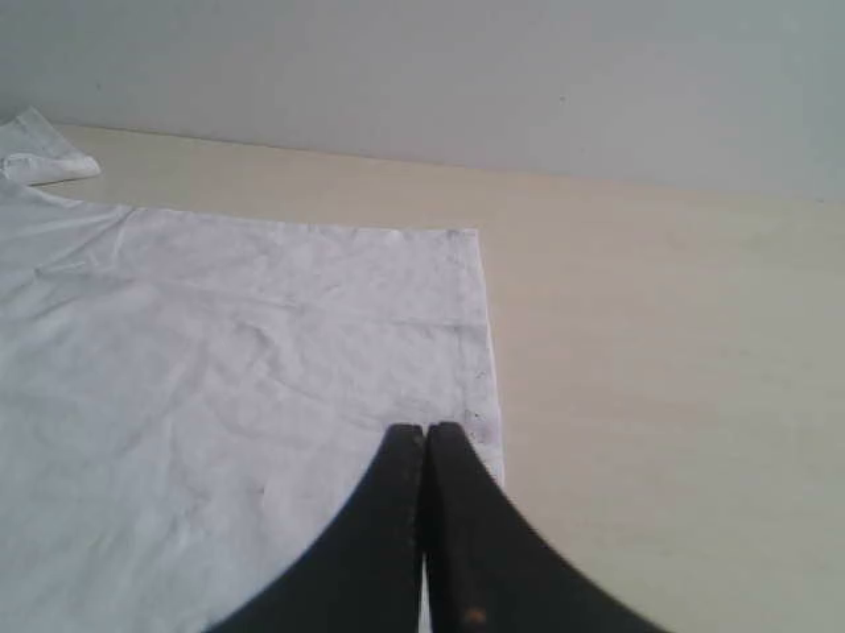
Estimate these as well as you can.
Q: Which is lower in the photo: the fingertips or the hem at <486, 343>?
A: The fingertips are lower in the photo.
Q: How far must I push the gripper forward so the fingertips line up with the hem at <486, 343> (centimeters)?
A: The hem at <486, 343>: 29.3 cm.
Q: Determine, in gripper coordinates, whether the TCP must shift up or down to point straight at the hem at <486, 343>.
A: It's down in the gripper's frame.
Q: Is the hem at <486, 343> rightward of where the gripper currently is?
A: yes
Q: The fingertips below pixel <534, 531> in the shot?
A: No.
